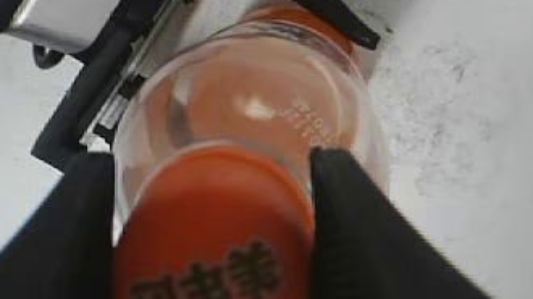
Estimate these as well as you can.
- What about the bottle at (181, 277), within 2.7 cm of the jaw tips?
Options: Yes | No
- Yes
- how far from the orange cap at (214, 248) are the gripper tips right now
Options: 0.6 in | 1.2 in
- 0.6 in
